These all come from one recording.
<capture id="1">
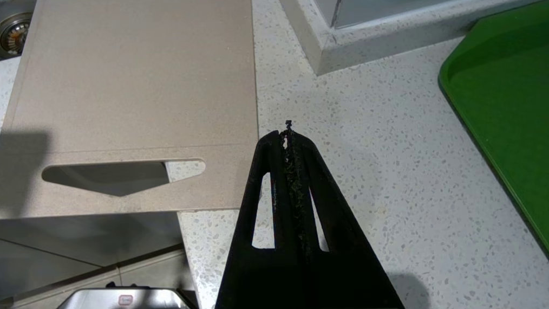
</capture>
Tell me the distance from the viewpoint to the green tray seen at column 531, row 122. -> The camera is 13.2 inches from the green tray seen at column 531, row 122.
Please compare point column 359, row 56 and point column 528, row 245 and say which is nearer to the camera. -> I'd say point column 528, row 245.
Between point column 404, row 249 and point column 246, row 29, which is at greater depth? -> Point column 246, row 29 is farther.
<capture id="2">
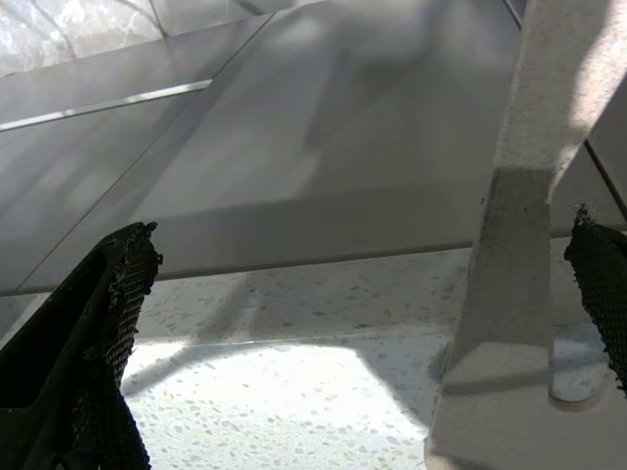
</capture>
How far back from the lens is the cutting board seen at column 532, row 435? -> Depth: 7.0 inches.
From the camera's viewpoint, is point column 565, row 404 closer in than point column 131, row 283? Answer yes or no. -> No
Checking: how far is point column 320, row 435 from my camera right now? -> About 8.0 inches from the camera.
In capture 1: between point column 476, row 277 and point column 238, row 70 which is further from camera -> Point column 238, row 70, it's more distant.
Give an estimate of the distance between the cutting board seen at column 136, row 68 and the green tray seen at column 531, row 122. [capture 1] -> roughly 15.3 inches
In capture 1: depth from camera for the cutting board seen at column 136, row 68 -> It's about 14.0 inches away.
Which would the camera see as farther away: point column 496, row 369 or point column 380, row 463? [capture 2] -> Point column 380, row 463 is the farther one.
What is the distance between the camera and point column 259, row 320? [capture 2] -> About 7.4 inches from the camera.
